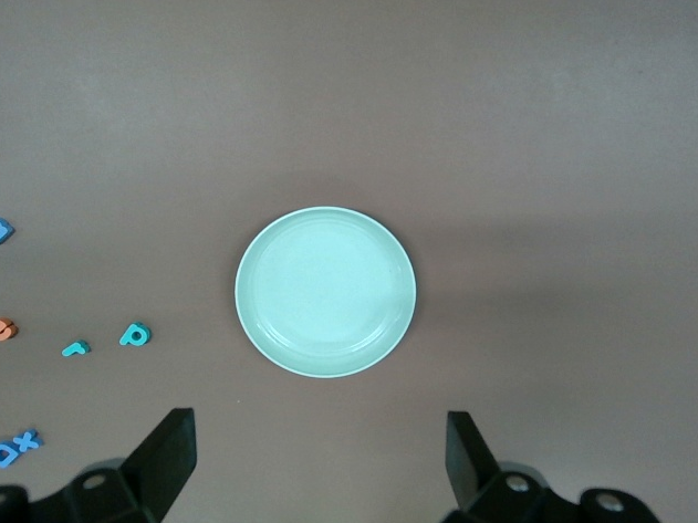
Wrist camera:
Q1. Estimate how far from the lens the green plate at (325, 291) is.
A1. It's roughly 49.6 centimetres from the lens.

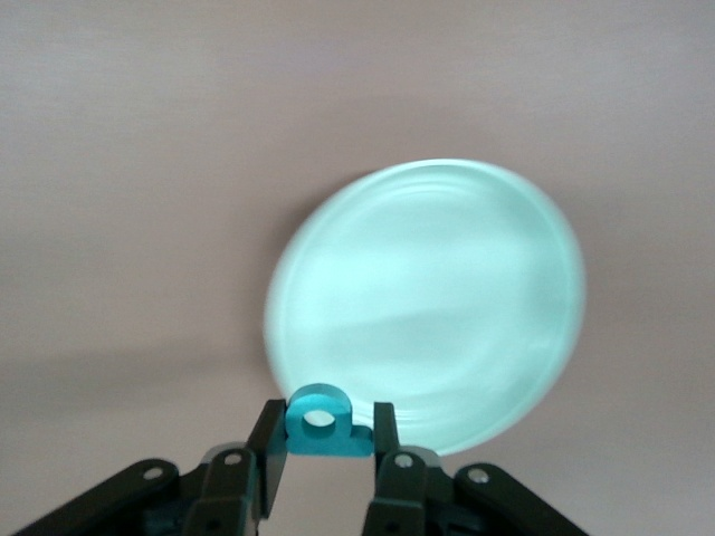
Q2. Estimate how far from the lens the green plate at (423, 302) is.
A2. It's roughly 28.9 centimetres from the lens.

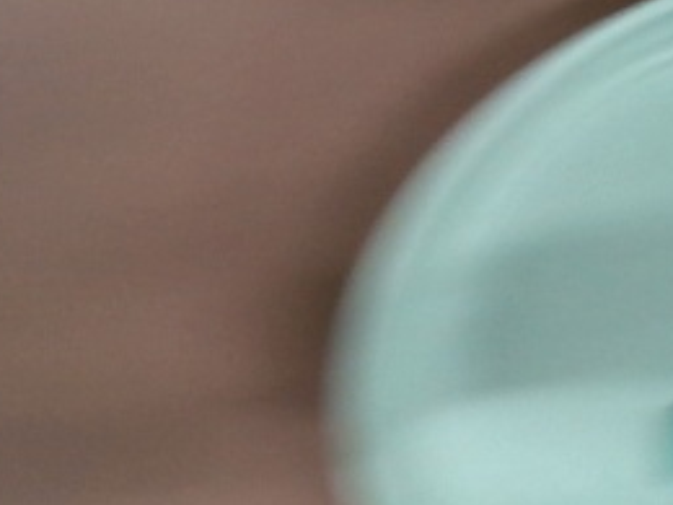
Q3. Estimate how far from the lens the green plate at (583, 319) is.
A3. It's roughly 23.4 centimetres from the lens.

